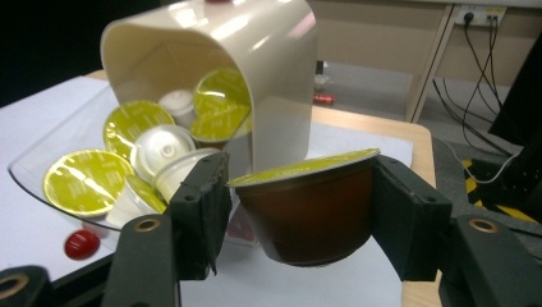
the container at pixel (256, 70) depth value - 17 cm
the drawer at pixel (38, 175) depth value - 17 cm
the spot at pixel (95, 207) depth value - 17 cm
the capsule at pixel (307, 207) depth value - 8 cm
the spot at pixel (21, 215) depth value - 32 cm
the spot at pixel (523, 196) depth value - 120 cm
